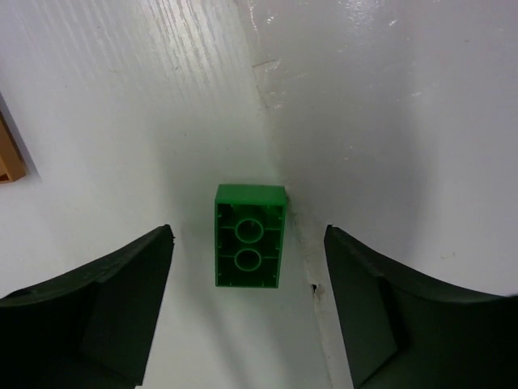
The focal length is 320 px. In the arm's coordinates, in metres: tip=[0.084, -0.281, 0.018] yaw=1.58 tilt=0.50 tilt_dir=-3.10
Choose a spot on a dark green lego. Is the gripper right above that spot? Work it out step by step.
Dark green lego: pixel (250, 236)
Spot straight below the gripper: (247, 234)
Gap right in the image ≈ 0.001 m
Gap up in the image ≈ 0.000 m
Image right, in the arm's axes = (cos(yaw), sin(yaw)) = (cos(1.58), sin(1.58)) = (-0.009, 1.000)
Image up, in the arm's axes = (-sin(yaw), cos(yaw)) = (-1.000, -0.009)
Move = gap right · image right + gap up · image up = 0.001 · (-0.009, 1.000) + 0.000 · (-1.000, -0.009) = (0.000, 0.001) m
New position = tip + move = (0.084, -0.281) + (0.000, 0.001) = (0.084, -0.280) m
Length of the move = √(0.000² + 0.001²) = 0.001 m
Lined up (within 0.02 m)? 0.001 < 0.02, so yes
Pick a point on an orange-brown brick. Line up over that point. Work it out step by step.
Orange-brown brick: pixel (8, 154)
Spot straight below the gripper: (247, 234)
Gap right in the image ≈ -0.107 m
Gap up in the image ≈ 0.038 m
Image right, in the arm's axes = (cos(yaw), sin(yaw)) = (cos(1.58), sin(1.58)) = (-0.009, 1.000)
Image up, in the arm's axes = (-sin(yaw), cos(yaw)) = (-1.000, -0.009)
Move = gap right · image right + gap up · image up = -0.107 · (-0.009, 1.000) + 0.038 · (-1.000, -0.009) = (-0.037, -0.107) m
New position = tip + move = (0.084, -0.281) + (-0.037, -0.107) = (0.047, -0.388) m
Length of the move = √((-0.037)² + (-0.107)²) = 0.113 m
Lined up already (within 0.02 m)? 0.113 ≥ 0.02, so no
